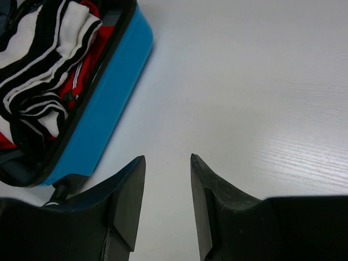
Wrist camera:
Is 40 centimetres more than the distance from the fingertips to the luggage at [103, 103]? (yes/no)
Yes.

